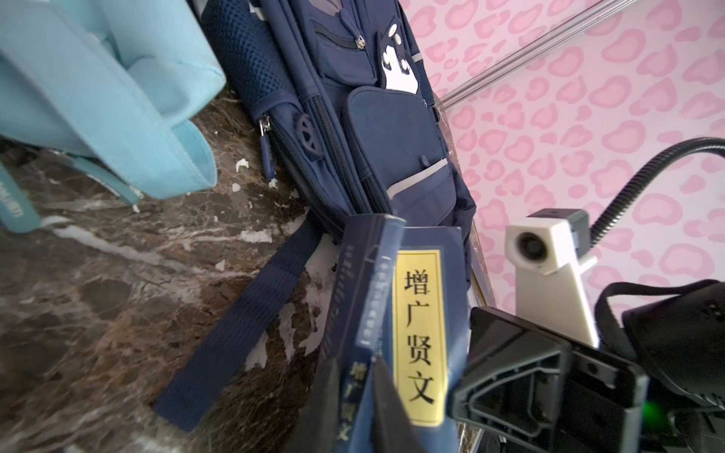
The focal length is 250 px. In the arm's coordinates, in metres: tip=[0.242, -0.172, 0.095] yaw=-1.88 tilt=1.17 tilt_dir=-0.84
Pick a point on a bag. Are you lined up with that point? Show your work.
Bag: at (111, 71)
Spot straight below the gripper: (351, 372)
Offset right in the image: about -0.090 m
Offset up in the image: about 0.079 m
Image right, in the arm's axes = (cos(yaw), sin(yaw)) = (cos(-1.88), sin(-1.88)) = (-0.304, -0.953)
Image up, in the arm's axes = (-sin(yaw), cos(yaw)) = (0.953, -0.304)
Move = offset right * image right + offset up * image up = -0.090 * (-0.304, -0.953) + 0.079 * (0.953, -0.304) = (0.103, 0.062) m
New position = tip + move = (0.242, -0.172) + (0.103, 0.062) = (0.345, -0.110) m
Length of the move = sqrt(0.103^2 + 0.062^2) = 0.120 m
Lined up (within 0.02 m)? 0.120 >= 0.02, so no
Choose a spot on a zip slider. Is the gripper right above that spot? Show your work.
Zip slider: at (265, 125)
Spot straight below the gripper: (351, 372)
Offset right in the image: about -0.019 m
Offset up in the image: about 0.144 m
Image right, in the arm's axes = (cos(yaw), sin(yaw)) = (cos(-1.88), sin(-1.88)) = (-0.304, -0.953)
Image up, in the arm's axes = (-sin(yaw), cos(yaw)) = (0.953, -0.304)
Move = offset right * image right + offset up * image up = -0.019 * (-0.304, -0.953) + 0.144 * (0.953, -0.304) = (0.143, -0.026) m
New position = tip + move = (0.242, -0.172) + (0.143, -0.026) = (0.385, -0.198) m
Length of the move = sqrt(0.143^2 + (-0.026)^2) = 0.145 m
Lined up (within 0.02 m)? 0.145 >= 0.02, so no
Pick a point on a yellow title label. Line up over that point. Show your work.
Yellow title label: at (426, 331)
Spot straight below the gripper: (351, 372)
Offset right in the image: about 0.060 m
Offset up in the image: about 0.017 m
Image right, in the arm's axes = (cos(yaw), sin(yaw)) = (cos(-1.88), sin(-1.88)) = (-0.304, -0.953)
Image up, in the arm's axes = (-sin(yaw), cos(yaw)) = (0.953, -0.304)
Move = offset right * image right + offset up * image up = 0.060 * (-0.304, -0.953) + 0.017 * (0.953, -0.304) = (-0.002, -0.062) m
New position = tip + move = (0.242, -0.172) + (-0.002, -0.062) = (0.240, -0.234) m
Length of the move = sqrt((-0.002)^2 + (-0.062)^2) = 0.062 m
Already lined up (within 0.02 m)? 0.062 >= 0.02, so no
